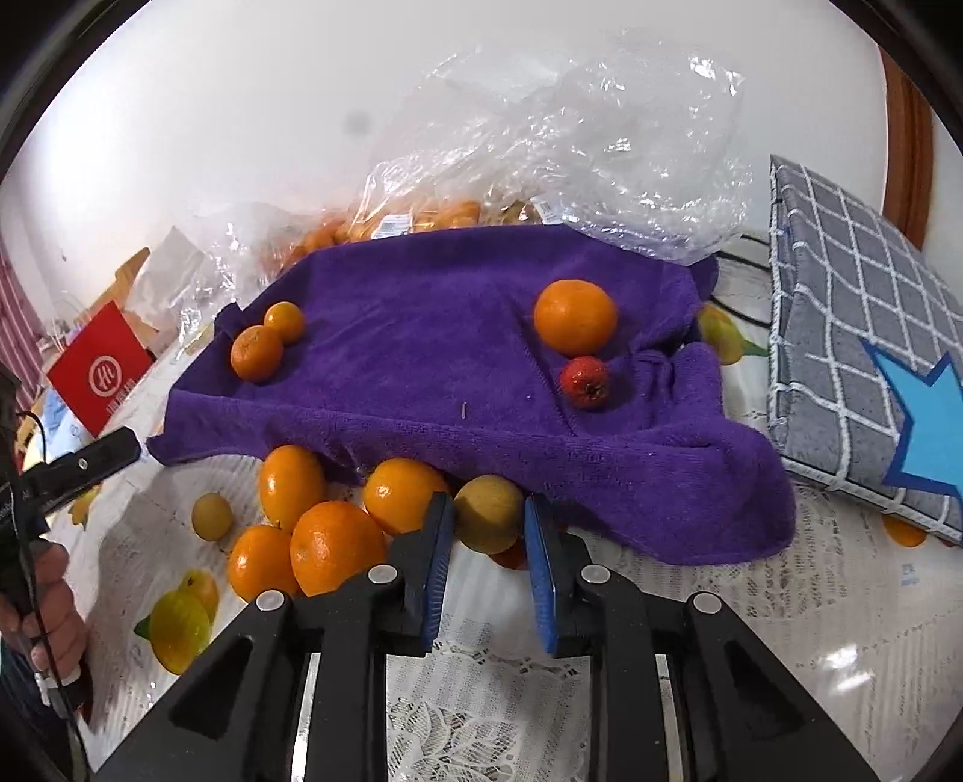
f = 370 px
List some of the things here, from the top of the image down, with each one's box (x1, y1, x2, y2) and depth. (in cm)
- clear plastic bag: [347, 31, 749, 265]; 22.8 cm
- clear plastic bag: [127, 203, 323, 346]; 34.3 cm
- orange fruit: [332, 220, 350, 245]; 41.1 cm
- purple towel: [149, 226, 794, 564]; 22.5 cm
- orange fruit: [302, 226, 335, 253]; 40.0 cm
- orange fruit: [534, 280, 618, 358]; 17.5 cm
- orange fruit: [264, 301, 305, 346]; 24.5 cm
- orange fruit: [230, 325, 283, 383]; 22.1 cm
- orange fruit: [259, 445, 326, 534]; 14.3 cm
- orange fruit: [362, 458, 448, 535]; 12.8 cm
- orange fruit: [290, 500, 388, 596]; 11.2 cm
- orange fruit: [227, 524, 298, 602]; 11.4 cm

